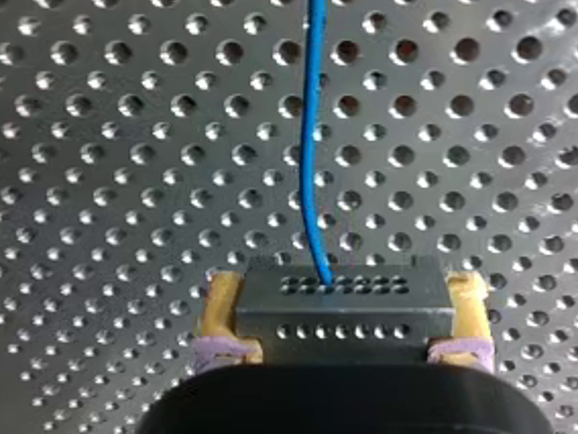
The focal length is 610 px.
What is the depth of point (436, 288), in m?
0.116
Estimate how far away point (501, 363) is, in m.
0.285
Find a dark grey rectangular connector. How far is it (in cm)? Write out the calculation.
Location: (367, 318)
Edges: (236, 312), (452, 309)
Span in pixels = √((452 - 236)² + (312 - 309)²) = 216 px
Real span ≈ 3.9 cm
Depth = focal length × real span / span in pixels = 610 × 3.9 / 216 = 11.0 cm
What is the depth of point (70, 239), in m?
0.266
